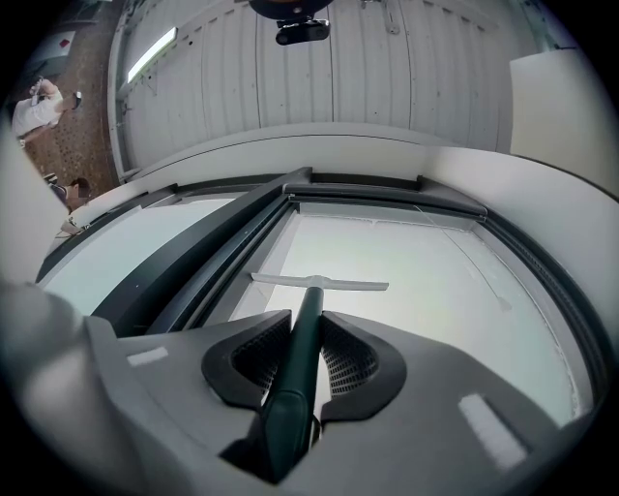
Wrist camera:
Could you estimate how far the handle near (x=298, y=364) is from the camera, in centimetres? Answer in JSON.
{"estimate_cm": 7.0}
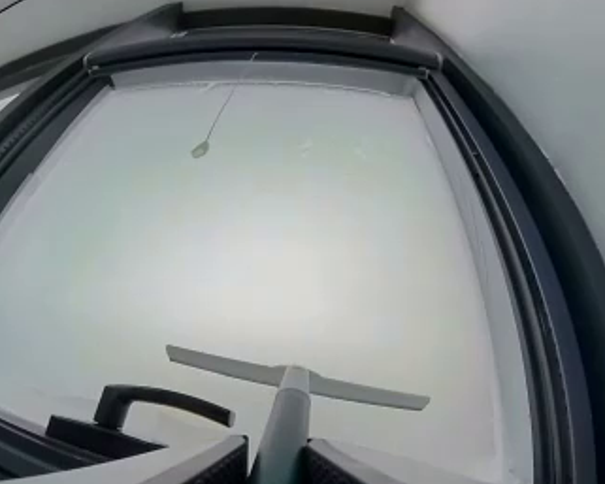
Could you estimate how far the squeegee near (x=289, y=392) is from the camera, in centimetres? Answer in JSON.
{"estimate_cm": 13.2}
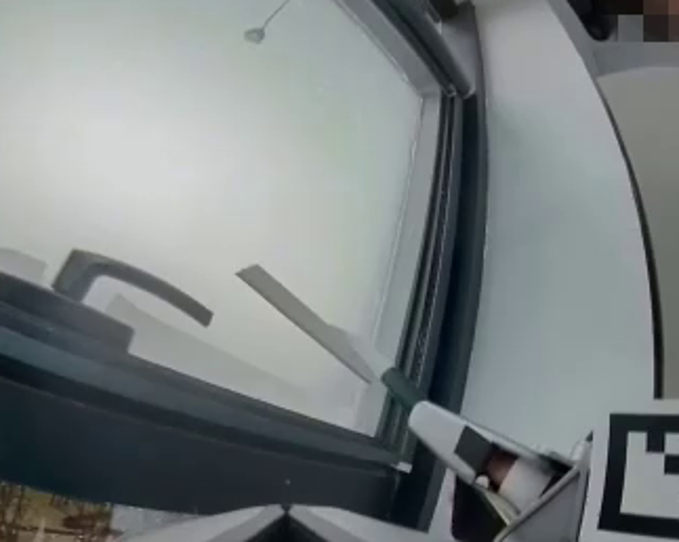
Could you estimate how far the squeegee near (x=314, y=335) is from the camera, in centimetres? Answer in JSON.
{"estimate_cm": 29.8}
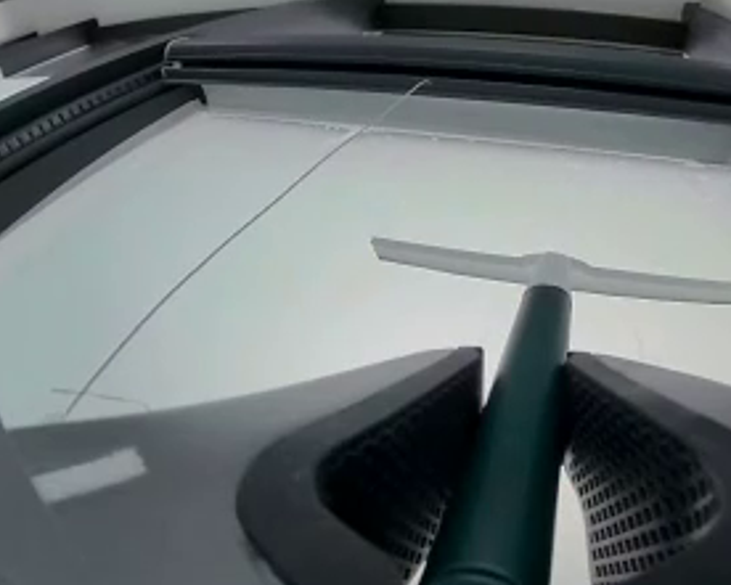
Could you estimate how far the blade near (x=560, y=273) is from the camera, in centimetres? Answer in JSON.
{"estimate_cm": 14.9}
